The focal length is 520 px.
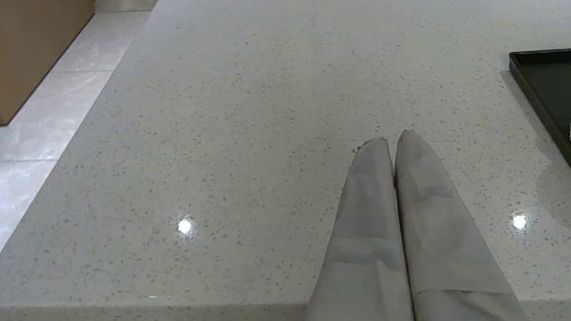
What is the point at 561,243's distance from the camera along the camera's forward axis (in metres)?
0.359

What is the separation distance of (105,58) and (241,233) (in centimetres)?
196.4

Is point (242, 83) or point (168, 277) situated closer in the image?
point (168, 277)

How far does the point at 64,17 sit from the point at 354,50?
1980mm

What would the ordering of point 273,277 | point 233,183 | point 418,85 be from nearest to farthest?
point 273,277
point 233,183
point 418,85

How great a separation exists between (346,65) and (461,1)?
0.736 feet

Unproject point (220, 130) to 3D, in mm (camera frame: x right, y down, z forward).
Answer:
(-59, -27, 490)

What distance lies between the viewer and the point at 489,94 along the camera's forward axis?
50.9 cm

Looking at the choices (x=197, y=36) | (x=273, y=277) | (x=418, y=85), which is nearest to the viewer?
(x=273, y=277)

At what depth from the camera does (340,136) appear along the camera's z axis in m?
0.473

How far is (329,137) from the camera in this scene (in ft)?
1.554

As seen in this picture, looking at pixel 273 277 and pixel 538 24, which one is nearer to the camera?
pixel 273 277

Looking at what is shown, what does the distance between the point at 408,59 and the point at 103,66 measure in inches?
70.44

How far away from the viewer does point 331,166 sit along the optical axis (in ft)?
1.449

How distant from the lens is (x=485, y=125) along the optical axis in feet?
1.546

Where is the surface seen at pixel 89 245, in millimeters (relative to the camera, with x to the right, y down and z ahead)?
(-141, 62, 389)

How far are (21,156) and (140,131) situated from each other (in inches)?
53.68

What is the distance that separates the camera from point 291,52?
598 mm

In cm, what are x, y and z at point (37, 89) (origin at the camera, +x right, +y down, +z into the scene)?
(-89.0, -25.2, 199.2)

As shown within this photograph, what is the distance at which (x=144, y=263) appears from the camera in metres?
0.373

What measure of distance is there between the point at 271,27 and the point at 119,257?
0.371 m

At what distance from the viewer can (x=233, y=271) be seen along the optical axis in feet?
1.189

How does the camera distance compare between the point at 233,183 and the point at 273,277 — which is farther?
the point at 233,183
